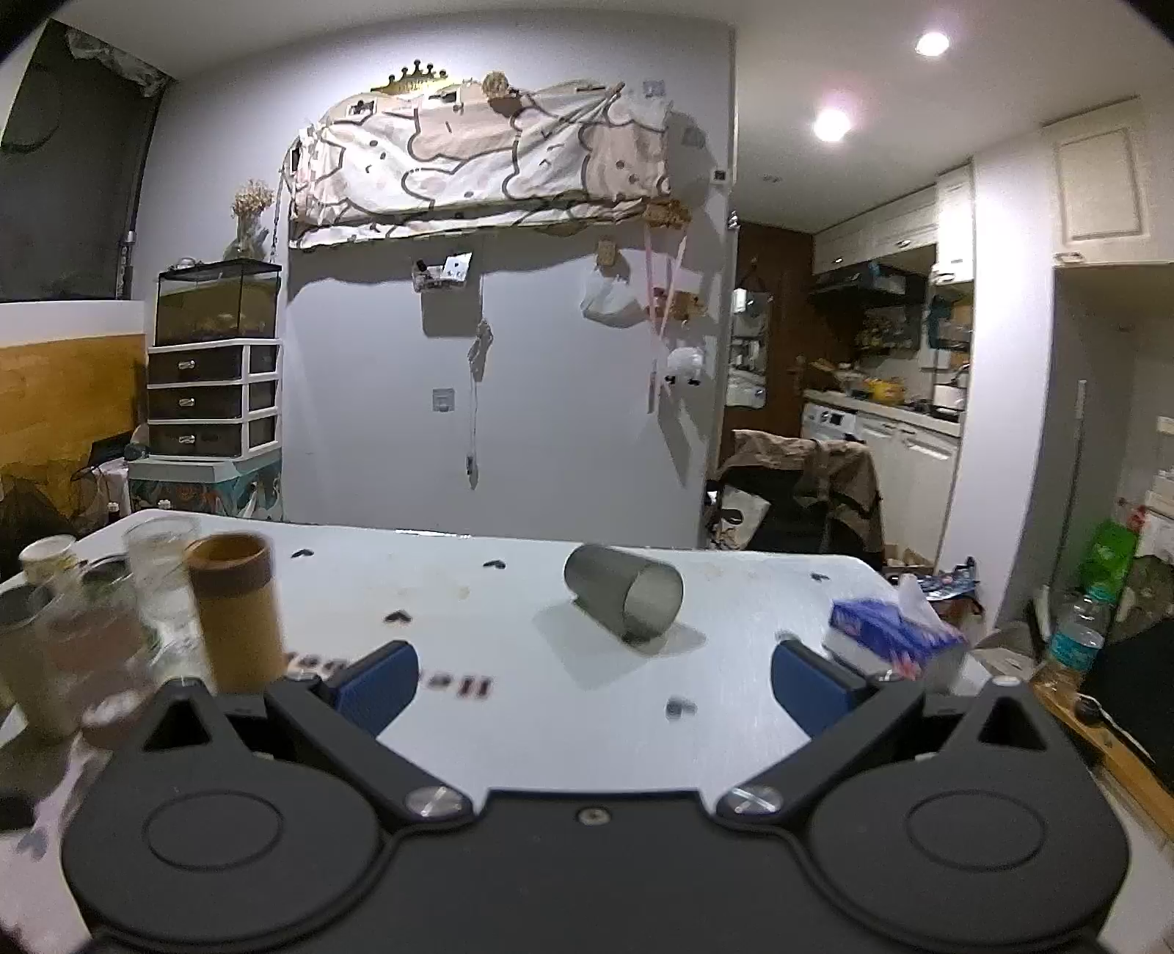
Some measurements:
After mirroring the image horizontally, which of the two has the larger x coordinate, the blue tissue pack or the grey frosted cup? the grey frosted cup
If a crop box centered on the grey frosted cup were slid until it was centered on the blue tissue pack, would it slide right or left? right
